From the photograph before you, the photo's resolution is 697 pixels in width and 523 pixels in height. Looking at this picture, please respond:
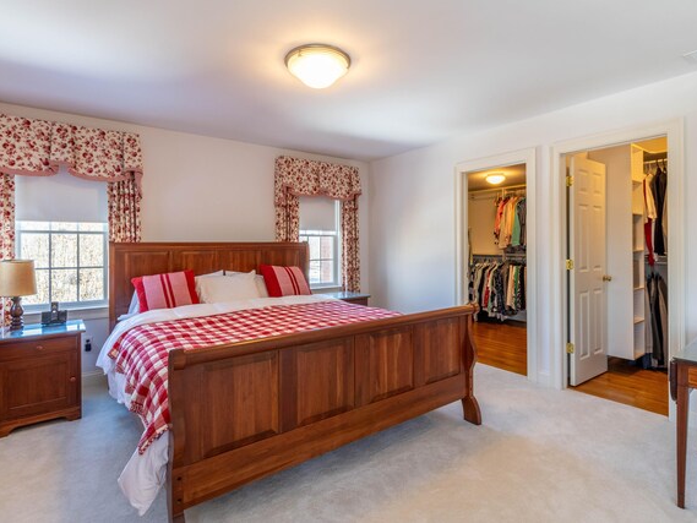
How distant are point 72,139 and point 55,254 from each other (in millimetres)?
1007

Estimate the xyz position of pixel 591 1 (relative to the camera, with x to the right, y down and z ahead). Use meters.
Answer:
(1.15, -1.23, 1.87)

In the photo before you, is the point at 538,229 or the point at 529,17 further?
the point at 538,229

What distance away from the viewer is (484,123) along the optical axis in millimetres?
3670

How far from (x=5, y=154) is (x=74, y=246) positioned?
865 millimetres

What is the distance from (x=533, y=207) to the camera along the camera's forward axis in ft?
11.5

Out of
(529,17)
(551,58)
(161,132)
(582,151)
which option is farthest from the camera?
(161,132)

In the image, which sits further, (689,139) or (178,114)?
(178,114)

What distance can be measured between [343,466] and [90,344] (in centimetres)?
267

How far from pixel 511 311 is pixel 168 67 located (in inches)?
208

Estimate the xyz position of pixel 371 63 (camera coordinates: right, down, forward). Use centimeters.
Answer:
(15, -125, 249)

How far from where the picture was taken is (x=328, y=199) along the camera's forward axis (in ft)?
16.7

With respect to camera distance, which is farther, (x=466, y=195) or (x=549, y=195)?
(x=466, y=195)

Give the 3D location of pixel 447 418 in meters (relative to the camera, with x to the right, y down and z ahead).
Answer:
(0.71, 1.12, 2.82)

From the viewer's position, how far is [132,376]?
216 cm

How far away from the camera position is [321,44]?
225 cm

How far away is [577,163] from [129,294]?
13.6ft

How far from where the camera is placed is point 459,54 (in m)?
2.38

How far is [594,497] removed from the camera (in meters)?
1.91

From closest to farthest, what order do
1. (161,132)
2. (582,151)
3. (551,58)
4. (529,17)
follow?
(529,17) < (551,58) < (582,151) < (161,132)

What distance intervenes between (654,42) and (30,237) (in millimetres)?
4704

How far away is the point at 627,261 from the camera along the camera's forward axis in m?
3.81

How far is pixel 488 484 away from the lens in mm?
2020
